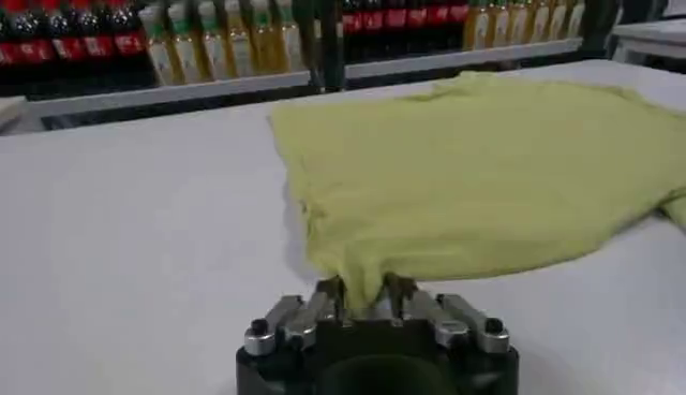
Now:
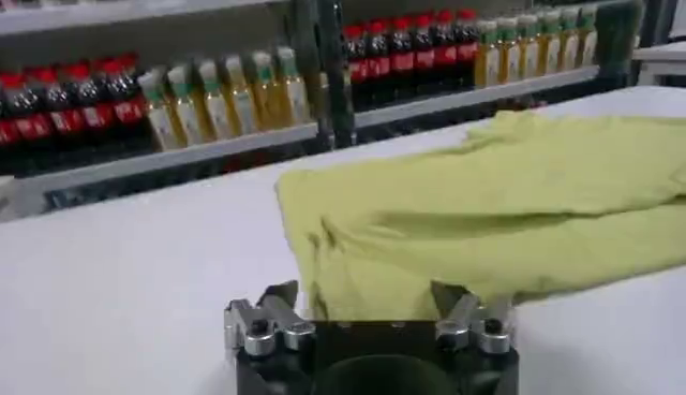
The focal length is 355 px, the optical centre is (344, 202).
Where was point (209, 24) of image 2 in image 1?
out of view
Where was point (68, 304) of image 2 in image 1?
[105, 190]
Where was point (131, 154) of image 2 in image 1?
[131, 86]
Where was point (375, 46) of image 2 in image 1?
[370, 0]
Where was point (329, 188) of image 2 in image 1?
[312, 123]
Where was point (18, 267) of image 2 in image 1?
[58, 165]
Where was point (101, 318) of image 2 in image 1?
[133, 199]
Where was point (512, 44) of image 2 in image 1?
[502, 9]
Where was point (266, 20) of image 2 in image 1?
out of view
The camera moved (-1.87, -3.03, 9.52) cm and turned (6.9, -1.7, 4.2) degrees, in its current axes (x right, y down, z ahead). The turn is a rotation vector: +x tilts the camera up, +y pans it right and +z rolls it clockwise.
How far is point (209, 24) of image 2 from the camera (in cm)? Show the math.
Match in image 1: out of view, so can't triangulate
Depth by eye ≈ 112.9 cm
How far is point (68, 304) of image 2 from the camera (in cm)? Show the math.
Match in image 1: (105, 190)
Lens distortion: small
Corrected for the turn = (105, 190) rotated by (-6.9, 1.7, -4.2) degrees = (120, 250)
Shift in y = 250 - 304 = -54 px
Pixels from centre = 250 - 202 = 48 px
Depth = (focal length · move down - pixels from centre · move ahead) / shift = (355 · (-3.03) - 48 · 9.52) / (-54) = (-1075.65 - 456.96) / (-54) = -1532.61 / (-54) = 28.4 cm
